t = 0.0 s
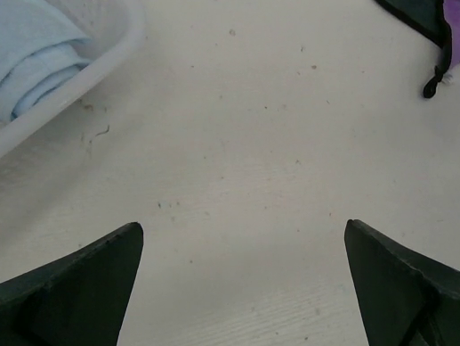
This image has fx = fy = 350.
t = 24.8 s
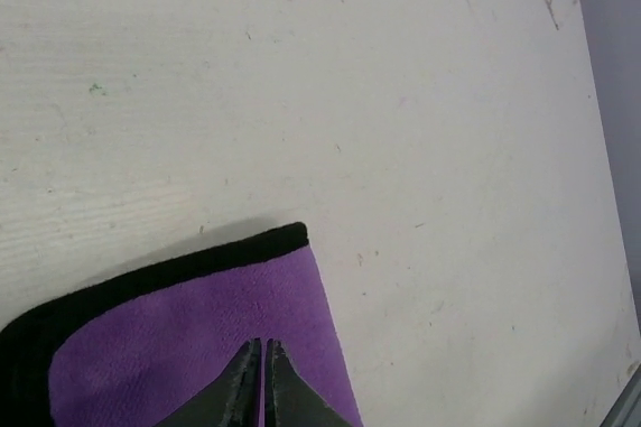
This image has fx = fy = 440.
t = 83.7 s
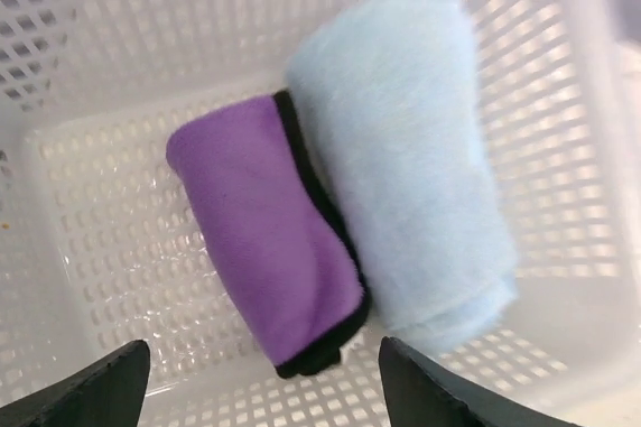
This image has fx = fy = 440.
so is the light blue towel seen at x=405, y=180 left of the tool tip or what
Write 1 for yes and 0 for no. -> 0
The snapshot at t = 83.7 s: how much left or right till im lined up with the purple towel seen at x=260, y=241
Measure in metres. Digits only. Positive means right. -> -0.007
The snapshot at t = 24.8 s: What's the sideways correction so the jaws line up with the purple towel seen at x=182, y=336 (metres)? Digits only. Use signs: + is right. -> -0.036
